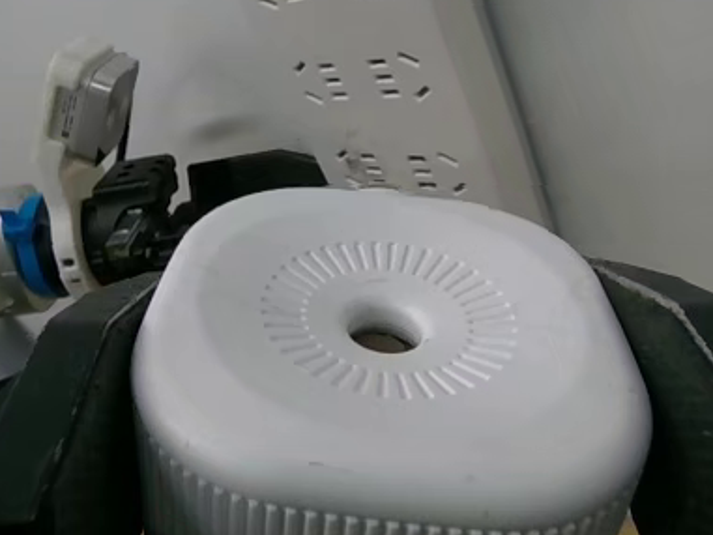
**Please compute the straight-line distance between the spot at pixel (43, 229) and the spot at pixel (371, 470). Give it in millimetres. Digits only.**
296

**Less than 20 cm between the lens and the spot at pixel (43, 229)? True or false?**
False.

